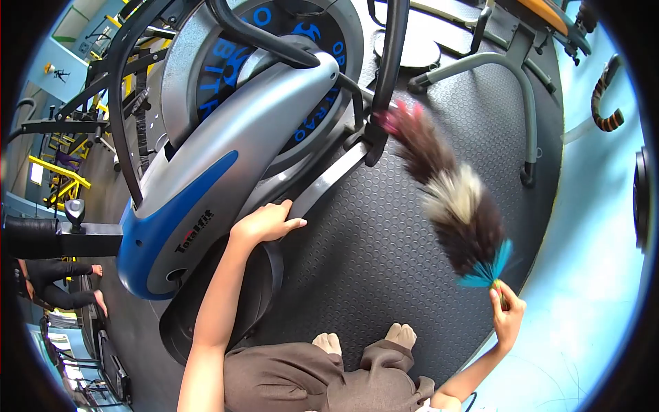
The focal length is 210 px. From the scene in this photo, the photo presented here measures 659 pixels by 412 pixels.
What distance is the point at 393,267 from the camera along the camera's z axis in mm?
498

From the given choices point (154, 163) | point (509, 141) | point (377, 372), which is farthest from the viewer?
point (509, 141)

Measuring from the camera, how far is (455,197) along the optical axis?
0.270 meters

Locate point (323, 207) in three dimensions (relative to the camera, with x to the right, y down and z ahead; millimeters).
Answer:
(-13, 19, 574)

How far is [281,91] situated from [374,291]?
0.489m

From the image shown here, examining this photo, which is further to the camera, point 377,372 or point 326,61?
point 326,61

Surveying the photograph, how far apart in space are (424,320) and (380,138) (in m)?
0.463

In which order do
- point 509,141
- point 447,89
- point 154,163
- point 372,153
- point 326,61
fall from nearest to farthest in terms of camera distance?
1. point 154,163
2. point 326,61
3. point 372,153
4. point 509,141
5. point 447,89

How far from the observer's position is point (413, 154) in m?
0.294

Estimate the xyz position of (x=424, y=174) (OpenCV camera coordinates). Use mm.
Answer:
(144, -38, 292)

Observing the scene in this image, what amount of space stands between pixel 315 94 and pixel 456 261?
1.167 feet

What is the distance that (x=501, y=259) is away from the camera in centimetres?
23.6

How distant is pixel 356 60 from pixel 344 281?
55.8cm

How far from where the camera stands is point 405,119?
0.301m

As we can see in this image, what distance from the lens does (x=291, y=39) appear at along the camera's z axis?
0.279m

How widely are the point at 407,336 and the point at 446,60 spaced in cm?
93.3

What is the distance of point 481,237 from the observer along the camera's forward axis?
9.41 inches

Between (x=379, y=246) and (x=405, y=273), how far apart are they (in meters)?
0.100

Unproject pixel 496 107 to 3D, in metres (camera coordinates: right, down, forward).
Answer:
(0.589, -0.326, 0.512)

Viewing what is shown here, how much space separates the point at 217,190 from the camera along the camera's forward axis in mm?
322

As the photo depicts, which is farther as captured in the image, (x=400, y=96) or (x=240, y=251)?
(x=400, y=96)

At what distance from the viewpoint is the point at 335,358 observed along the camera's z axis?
434 millimetres

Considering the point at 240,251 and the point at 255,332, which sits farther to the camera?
the point at 255,332
